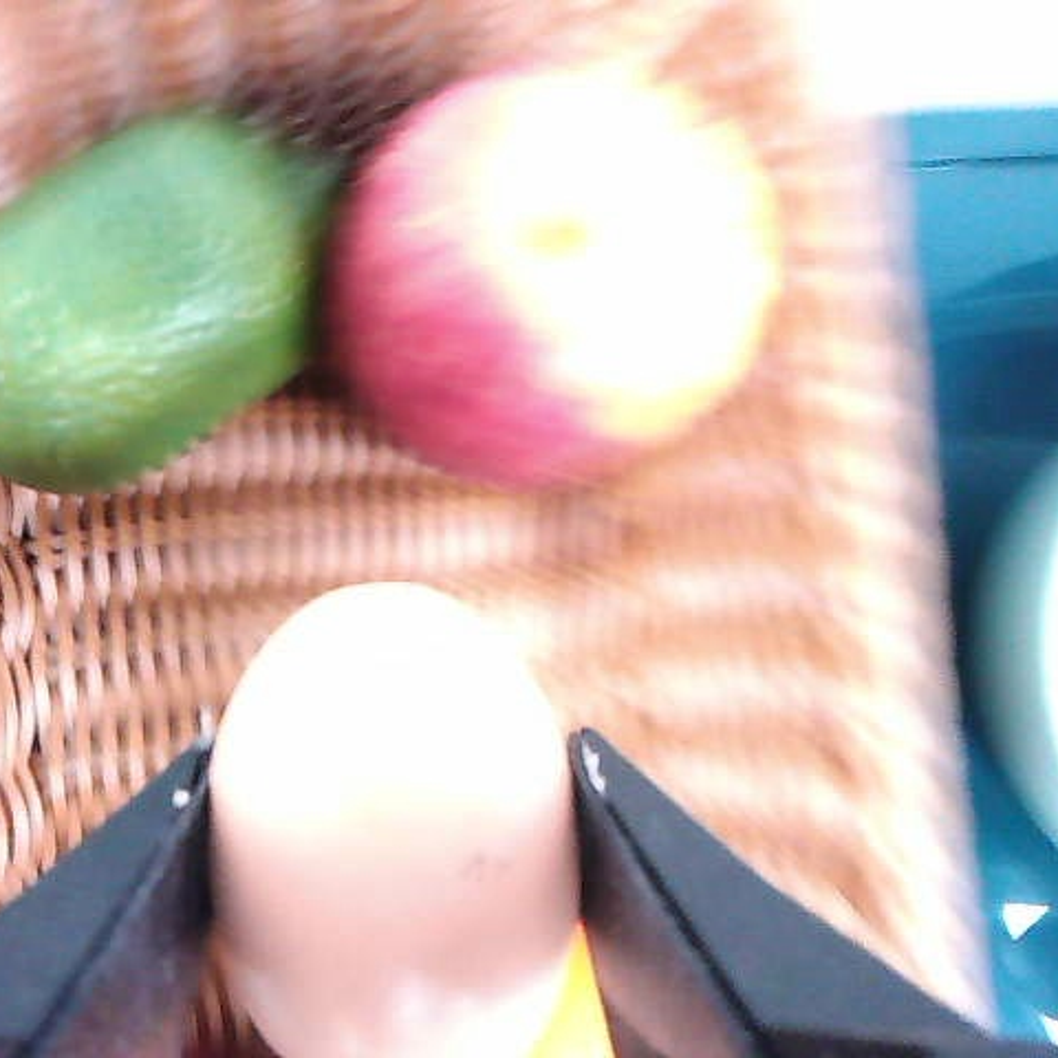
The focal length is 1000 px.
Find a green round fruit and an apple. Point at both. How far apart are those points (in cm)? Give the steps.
Green round fruit: pixel (126, 303), depth ≈ 17.4 cm
Apple: pixel (554, 281), depth ≈ 16.7 cm
Offset across the image ≈ 7.3 cm
Depth offset = 17.4 − 16.7 = 0.7 cm
Distance = √(offset across the image² + depth offset²) = √(7.3² + 0.7²) = 7.3 cm
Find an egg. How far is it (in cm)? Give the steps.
Location: (397, 880)
Edges: (212, 821), (571, 821)
Apparent size = 571 − 212 = 359 px
Actual size ≈ 3.9 cm
Depth = focal length × actual size / apparent size = 1000 × 3.9 / 359 = 10.9 cm
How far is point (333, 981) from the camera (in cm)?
10.2
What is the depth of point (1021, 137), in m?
0.26
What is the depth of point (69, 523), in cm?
22.1
